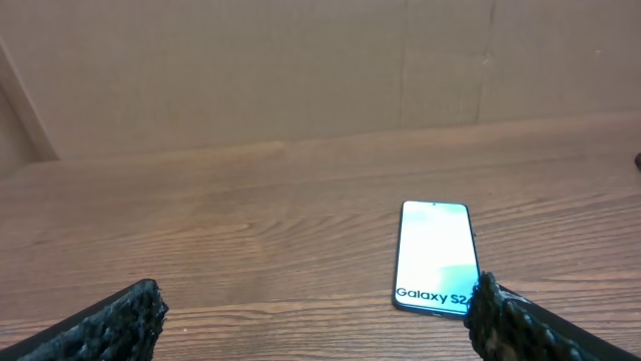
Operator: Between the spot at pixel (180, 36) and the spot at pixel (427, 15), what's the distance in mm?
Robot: 387 mm
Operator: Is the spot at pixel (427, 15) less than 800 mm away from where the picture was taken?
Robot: Yes
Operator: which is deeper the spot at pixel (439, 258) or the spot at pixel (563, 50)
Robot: The spot at pixel (563, 50)
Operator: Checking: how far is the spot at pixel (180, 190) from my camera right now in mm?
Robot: 494 mm
